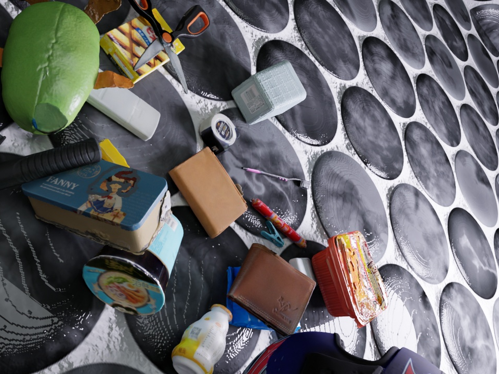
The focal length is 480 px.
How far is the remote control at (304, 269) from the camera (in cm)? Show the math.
Edges: (288, 261), (316, 279)
Physical size parallel to the image plane ≈ 5.8 cm
Size in the image = √((316 − 288)² + (279 − 261)²) = 33 px
Depth = focal length × physical size / size in the image = 480 × 5.8 / 33 = 84.4 cm
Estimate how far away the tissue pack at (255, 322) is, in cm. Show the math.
Edges: (227, 267), (297, 332)
Physical size parallel to the image plane ≈ 15.5 cm
Size in the image = √((297 − 227)² + (332 − 267)²) = 96 px
Depth = focal length × physical size / size in the image = 480 × 15.5 / 96 = 77.5 cm
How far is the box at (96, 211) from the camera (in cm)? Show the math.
Edges: (21, 185), (158, 229)
Physical size parallel to the image plane ≈ 18.0 cm
Size in the image = √((158 − 21)² + (229 − 185)²) = 144 px
Depth = focal length × physical size / size in the image = 480 × 18.0 / 144 = 60.0 cm
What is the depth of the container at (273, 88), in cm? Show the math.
Edges: (239, 109), (298, 77)
Physical size parallel to the image plane ≈ 13.3 cm
Size in the image = √((298 − 239)² + (109 − 77)²) = 67 px
Depth = focal length × physical size / size in the image = 480 × 13.3 / 67 = 95.3 cm
